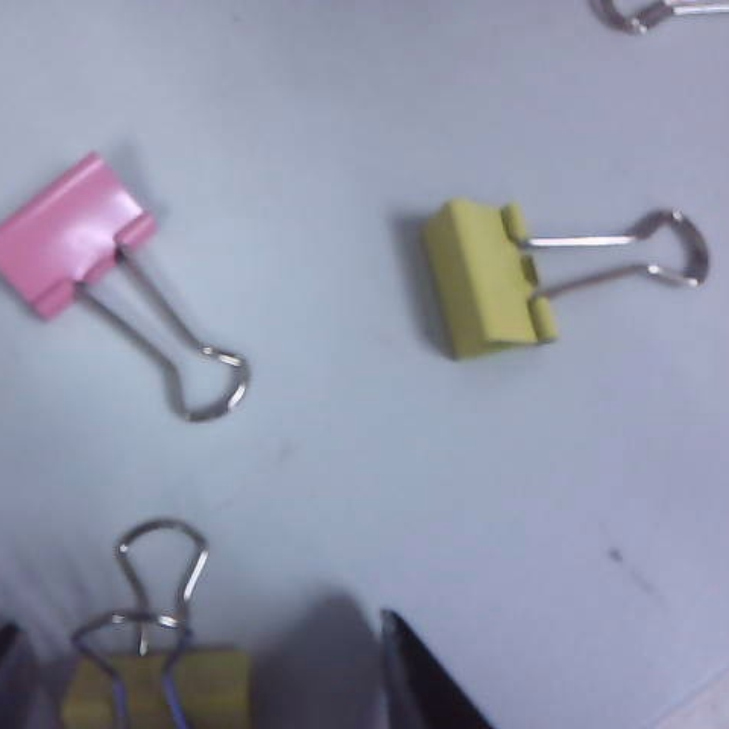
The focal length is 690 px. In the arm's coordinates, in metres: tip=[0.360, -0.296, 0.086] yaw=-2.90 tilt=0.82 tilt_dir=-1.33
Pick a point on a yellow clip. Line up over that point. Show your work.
Yellow clip: at (155, 685)
Going straight down, the gripper lands at: (207, 638)
Error right in the picture ≈ -0.007 m
Error up in the picture ≈ -0.006 m
Picture right, in the arm's axes = (cos(yaw), sin(yaw)) = (cos(-2.90), sin(-2.90)) = (-0.971, -0.239)
Picture up, in the arm's axes = (-sin(yaw), cos(yaw)) = (0.239, -0.971)
Move = error right × picture right + error up × picture up = -0.007 × (-0.971, -0.239) + (-0.006) × (0.239, -0.971) = (0.005, 0.007) m
New position = tip + move = (0.360, -0.296) + (0.005, 0.007) = (0.365, -0.289) m
Distance to move = √(0.005² + 0.007²) = 0.009 m
Already lined up (within 0.02 m)? 0.009 < 0.02, so yes
